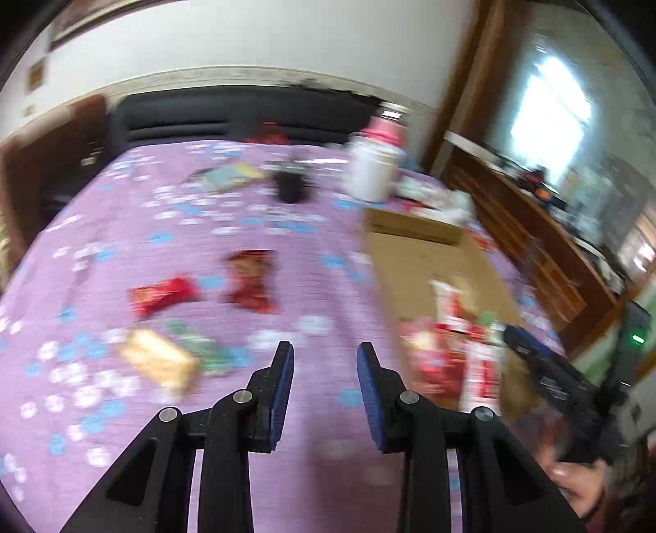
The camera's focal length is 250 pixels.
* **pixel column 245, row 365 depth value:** 200 mm
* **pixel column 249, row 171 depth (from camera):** 424 mm
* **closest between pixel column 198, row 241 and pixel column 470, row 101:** pixel column 198, row 241
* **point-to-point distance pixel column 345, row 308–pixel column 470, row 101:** 1486 mm
